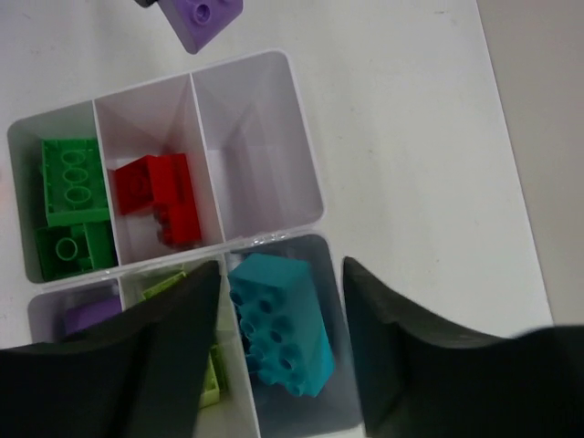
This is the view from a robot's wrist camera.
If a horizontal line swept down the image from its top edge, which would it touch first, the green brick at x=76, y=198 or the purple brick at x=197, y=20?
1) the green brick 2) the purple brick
2
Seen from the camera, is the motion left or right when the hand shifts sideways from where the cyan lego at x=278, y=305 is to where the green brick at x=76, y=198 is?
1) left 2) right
1
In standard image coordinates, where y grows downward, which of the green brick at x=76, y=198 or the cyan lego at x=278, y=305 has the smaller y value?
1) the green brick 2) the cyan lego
1
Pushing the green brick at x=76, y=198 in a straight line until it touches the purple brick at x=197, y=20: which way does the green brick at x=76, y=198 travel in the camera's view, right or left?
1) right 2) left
1
